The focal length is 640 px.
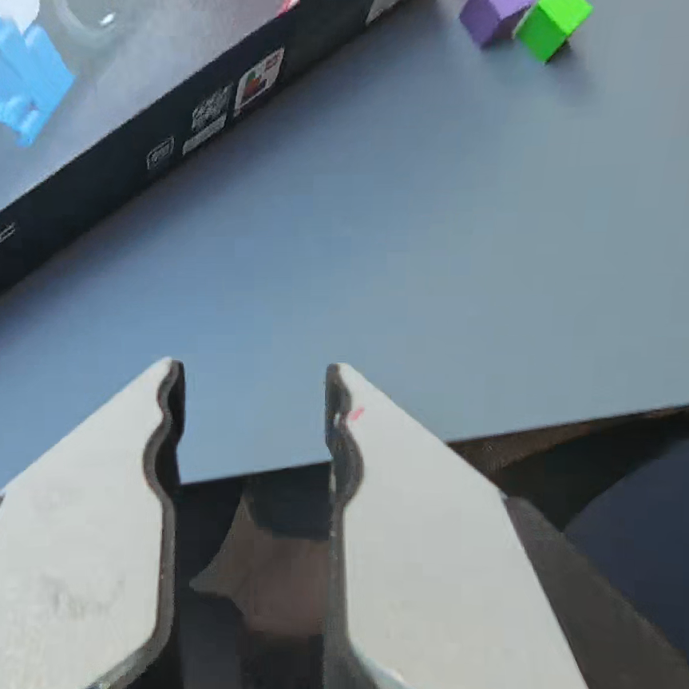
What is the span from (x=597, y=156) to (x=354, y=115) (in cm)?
15.2

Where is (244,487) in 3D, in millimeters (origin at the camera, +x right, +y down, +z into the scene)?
(-73, 103, 434)

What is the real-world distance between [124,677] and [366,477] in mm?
47

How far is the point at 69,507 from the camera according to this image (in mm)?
85

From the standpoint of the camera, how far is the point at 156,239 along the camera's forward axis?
1.125 ft

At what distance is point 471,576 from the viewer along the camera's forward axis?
8.1 centimetres

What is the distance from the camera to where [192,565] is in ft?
1.420

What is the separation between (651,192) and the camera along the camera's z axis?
0.437 meters

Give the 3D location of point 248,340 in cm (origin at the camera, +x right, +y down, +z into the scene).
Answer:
(-5.4, 0.1, 34.4)

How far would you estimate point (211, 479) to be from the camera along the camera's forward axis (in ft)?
1.056

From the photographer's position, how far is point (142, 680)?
0.063m

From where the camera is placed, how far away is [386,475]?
9.8cm

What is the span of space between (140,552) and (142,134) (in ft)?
0.844

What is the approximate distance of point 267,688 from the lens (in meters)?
0.891

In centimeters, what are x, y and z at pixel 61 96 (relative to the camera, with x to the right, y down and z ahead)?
(-12.2, -10.3, 27.5)
